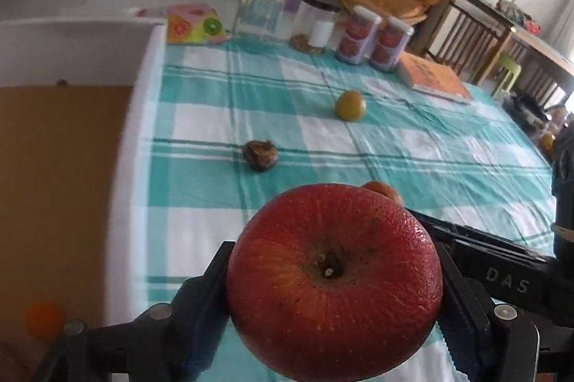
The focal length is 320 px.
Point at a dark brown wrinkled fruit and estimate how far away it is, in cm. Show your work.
Location: (260, 154)
Edges: (253, 140), (269, 169)
Size in pixels = sqrt((269 - 253)^2 + (169 - 140)^2) = 33 px
Real size ≈ 3.8 cm
Distance from the camera = focal length * real size / size in pixels = 320 * 3.8 / 33 = 36.8 cm
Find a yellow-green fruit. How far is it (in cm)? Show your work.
Location: (351, 104)
Edges: (334, 106), (366, 106)
Size in pixels = 366 - 334 = 32 px
Real size ≈ 5.0 cm
Distance from the camera = focal length * real size / size in pixels = 320 * 5.0 / 32 = 50.0 cm
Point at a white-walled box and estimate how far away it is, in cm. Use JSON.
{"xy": [136, 110], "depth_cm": 23.0}
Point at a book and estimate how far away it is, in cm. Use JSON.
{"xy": [434, 78], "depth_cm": 75.4}
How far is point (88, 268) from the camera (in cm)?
20.9
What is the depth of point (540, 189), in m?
0.621
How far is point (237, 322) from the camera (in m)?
0.083
